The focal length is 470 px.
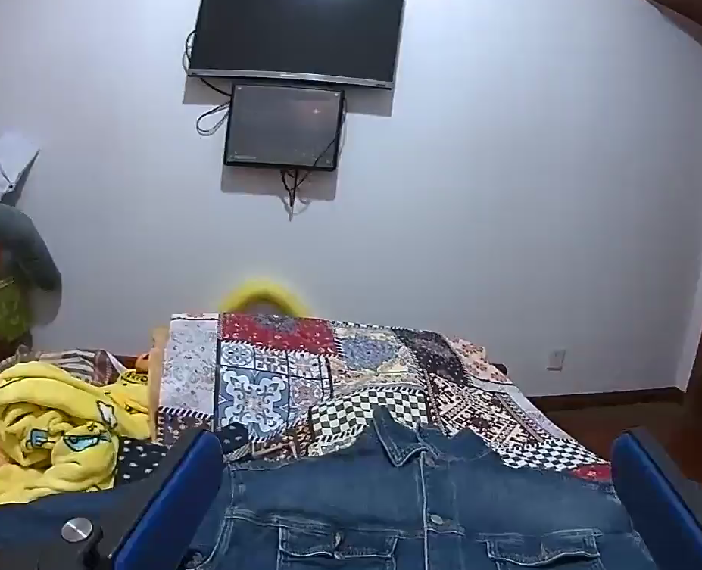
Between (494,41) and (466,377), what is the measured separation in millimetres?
1294

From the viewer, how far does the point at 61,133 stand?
1410 mm

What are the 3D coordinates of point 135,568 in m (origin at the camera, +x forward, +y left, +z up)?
(0.068, 0.042, -0.051)

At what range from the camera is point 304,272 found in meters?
1.657

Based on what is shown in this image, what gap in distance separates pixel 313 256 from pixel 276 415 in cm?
93.1

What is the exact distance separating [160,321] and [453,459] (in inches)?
52.86

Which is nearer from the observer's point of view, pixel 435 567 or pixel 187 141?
pixel 435 567

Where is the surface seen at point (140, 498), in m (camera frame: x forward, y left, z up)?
(0.082, 0.045, -0.043)

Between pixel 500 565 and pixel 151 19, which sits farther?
pixel 151 19

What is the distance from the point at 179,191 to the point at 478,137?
1.090 meters

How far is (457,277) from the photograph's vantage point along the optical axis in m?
1.732

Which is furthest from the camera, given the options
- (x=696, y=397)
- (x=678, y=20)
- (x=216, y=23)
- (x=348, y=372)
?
(x=696, y=397)

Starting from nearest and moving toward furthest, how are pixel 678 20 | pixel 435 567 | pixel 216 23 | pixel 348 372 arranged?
pixel 435 567, pixel 348 372, pixel 216 23, pixel 678 20

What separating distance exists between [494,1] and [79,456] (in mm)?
1850

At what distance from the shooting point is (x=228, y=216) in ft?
5.167

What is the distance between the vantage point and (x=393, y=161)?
1.600 meters

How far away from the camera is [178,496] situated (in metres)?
0.090

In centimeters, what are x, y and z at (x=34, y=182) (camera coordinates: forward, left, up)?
(142.9, 120.7, 38.9)

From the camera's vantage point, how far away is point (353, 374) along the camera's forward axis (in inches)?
34.17

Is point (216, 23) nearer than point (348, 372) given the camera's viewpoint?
No

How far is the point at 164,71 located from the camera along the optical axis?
1420mm

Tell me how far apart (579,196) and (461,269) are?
0.593 meters

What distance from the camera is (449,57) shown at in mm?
1525
